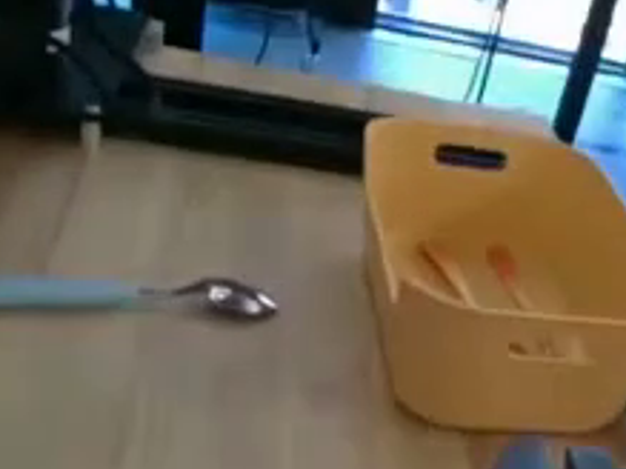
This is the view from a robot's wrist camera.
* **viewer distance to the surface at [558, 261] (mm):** 567
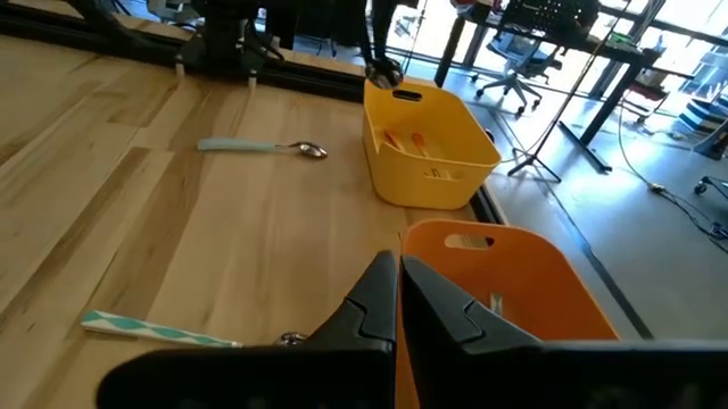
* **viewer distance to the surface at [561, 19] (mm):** 2016
